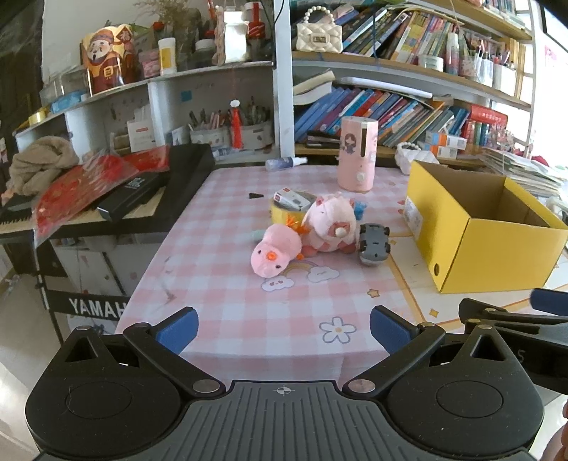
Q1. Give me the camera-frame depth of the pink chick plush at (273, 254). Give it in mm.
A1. 326 mm

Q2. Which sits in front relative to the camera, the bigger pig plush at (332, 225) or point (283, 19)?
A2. The bigger pig plush at (332, 225)

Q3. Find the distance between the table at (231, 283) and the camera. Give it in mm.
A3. 343 mm

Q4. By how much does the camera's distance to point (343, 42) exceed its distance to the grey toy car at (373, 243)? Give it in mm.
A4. 233 mm

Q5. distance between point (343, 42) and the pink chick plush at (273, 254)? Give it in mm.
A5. 662 mm

